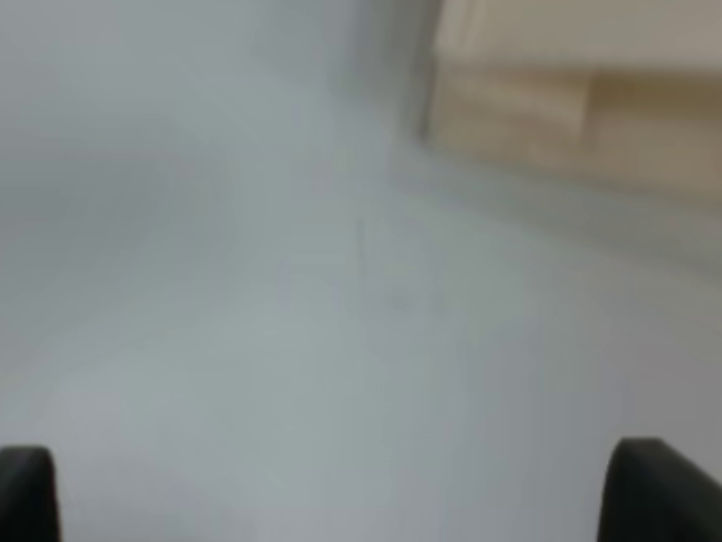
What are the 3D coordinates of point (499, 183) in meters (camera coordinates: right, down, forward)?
(0.052, -0.033, 0.422)

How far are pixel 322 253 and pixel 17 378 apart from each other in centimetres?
11.6

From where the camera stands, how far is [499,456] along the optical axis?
1.223 ft

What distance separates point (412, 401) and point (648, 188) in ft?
0.42

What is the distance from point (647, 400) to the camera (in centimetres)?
38.5

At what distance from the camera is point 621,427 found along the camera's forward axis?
380 mm

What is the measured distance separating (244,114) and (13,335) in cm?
12.3

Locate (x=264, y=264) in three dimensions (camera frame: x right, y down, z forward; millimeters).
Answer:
(-35, -2, 399)

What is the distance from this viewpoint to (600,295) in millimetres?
403

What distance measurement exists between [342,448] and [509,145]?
139 mm

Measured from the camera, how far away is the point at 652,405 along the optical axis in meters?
0.39

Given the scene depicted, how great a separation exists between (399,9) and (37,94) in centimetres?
15.2

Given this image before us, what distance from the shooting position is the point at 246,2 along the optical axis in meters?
0.45

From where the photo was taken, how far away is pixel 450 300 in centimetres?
39.7

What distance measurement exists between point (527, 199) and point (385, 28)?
9.6 centimetres

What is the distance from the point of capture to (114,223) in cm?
40.3

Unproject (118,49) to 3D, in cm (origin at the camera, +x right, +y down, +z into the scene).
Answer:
(-9.8, -9.0, 43.8)

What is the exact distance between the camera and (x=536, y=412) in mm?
381
